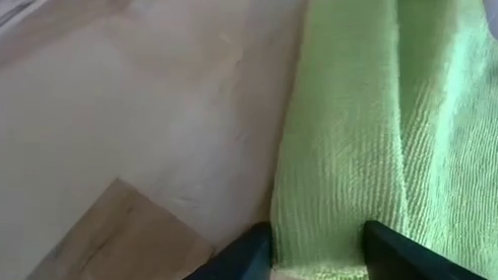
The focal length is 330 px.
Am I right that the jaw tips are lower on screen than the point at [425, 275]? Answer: no
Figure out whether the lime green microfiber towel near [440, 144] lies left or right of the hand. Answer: right
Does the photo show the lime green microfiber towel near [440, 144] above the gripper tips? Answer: yes
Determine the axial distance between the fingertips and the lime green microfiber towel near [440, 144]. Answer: 3.8 cm
